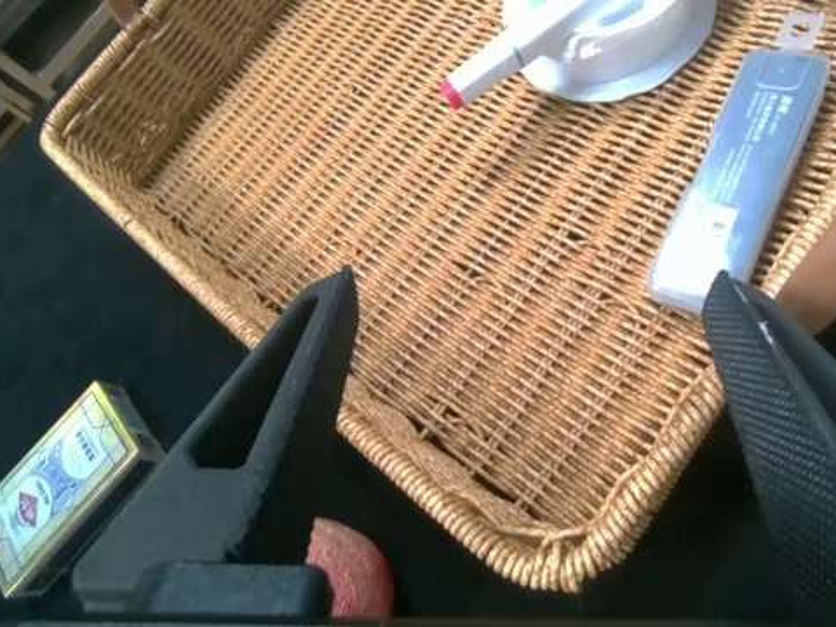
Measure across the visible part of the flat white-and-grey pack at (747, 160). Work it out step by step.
Actual size ~ 3.5 cm
Endpoints: (709, 144), (789, 178)
Apparent size = sqrt((789 - 709)**2 + (178 - 144)**2) = 87 px
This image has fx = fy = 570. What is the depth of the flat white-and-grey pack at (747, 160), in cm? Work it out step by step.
Depth = focal length * actual size / apparent size = 570 * 3.5 / 87 = 22.9 cm
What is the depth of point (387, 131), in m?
0.316
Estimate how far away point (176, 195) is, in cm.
34.0
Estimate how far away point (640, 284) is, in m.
0.250
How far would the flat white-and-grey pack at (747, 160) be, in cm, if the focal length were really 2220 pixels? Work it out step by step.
Depth = focal length * actual size / apparent size = 2220 * 3.5 / 87 = 89.3 cm
